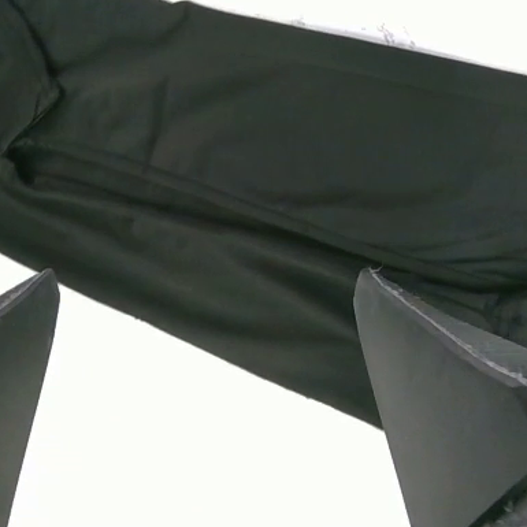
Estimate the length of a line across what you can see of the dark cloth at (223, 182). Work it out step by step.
Actual span: about 21.4 cm
Endpoints: (188, 341), (260, 20)
Span in the image = sqrt((260 - 188)^2 + (341 - 20)^2) = 329 px
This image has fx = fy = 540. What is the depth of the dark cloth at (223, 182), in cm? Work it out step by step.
Depth = focal length * actual span / span in the image = 540 * 21.4 / 329 = 35.1 cm
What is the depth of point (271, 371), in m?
0.346
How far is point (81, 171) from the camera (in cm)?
39.0
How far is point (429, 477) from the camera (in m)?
0.101
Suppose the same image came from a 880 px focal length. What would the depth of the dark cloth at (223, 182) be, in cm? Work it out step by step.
Depth = focal length * actual span / span in the image = 880 * 21.4 / 329 = 57.2 cm
